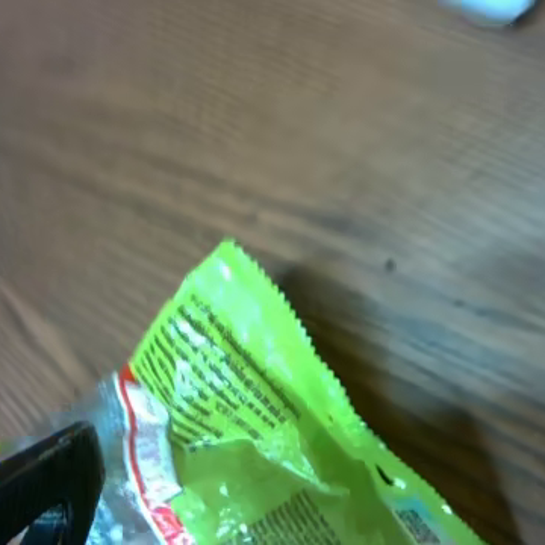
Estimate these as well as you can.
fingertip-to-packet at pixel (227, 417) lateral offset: 36 mm left
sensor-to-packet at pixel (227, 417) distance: 160 mm
